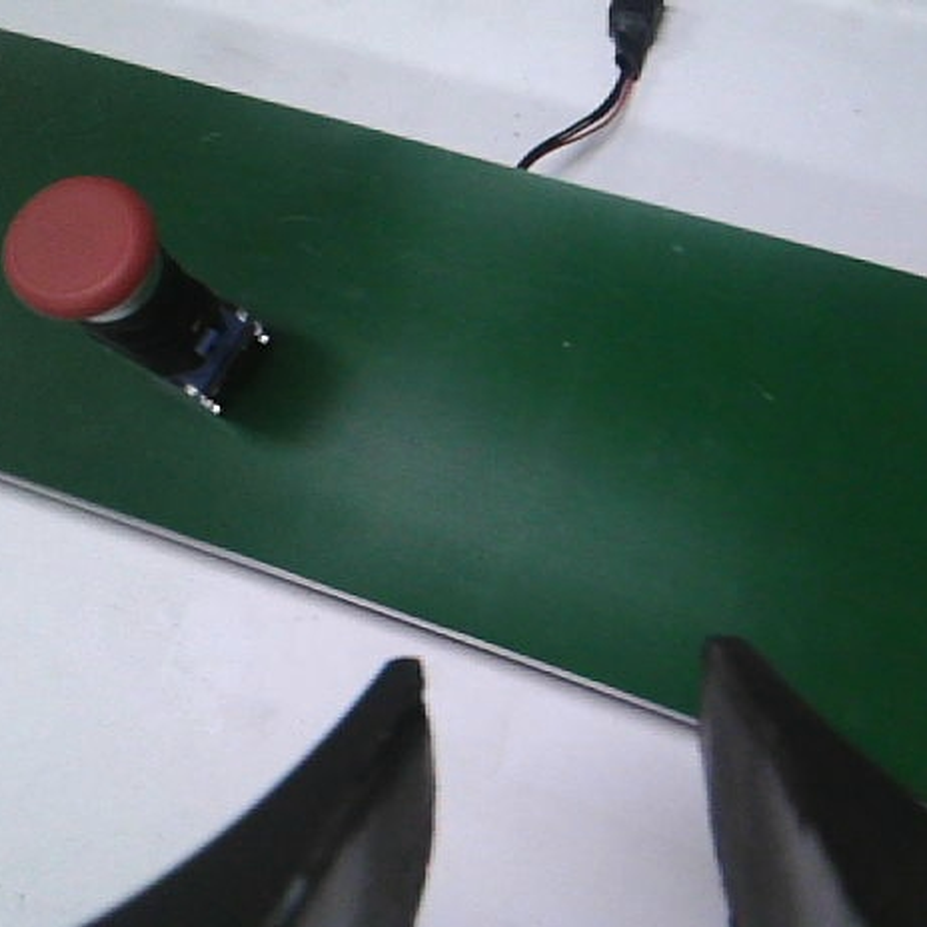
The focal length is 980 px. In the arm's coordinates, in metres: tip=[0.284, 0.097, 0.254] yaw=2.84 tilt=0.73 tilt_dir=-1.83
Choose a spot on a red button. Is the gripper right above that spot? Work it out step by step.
Red button: at (78, 250)
Spot straight below the gripper: (605, 802)
Gap right in the picture ≈ -0.123 m
Gap up in the picture ≈ 0.124 m
Picture right, in the arm's axes = (cos(yaw), sin(yaw)) = (cos(2.84), sin(2.84)) = (-0.955, 0.297)
Picture up, in the arm's axes = (-sin(yaw), cos(yaw)) = (-0.297, -0.955)
Move = gap right × picture right + gap up × picture up = -0.123 × (-0.955, 0.297) + 0.124 × (-0.297, -0.955) = (0.081, -0.155) m
Target = tip + move = (0.284, 0.097) + (0.081, -0.155) = (0.365, -0.058) m
Distance to move = √(0.081² + (-0.155)²) = 0.175 m
Lined up (within 0.02 m)? 0.175 ≥ 0.02, so no
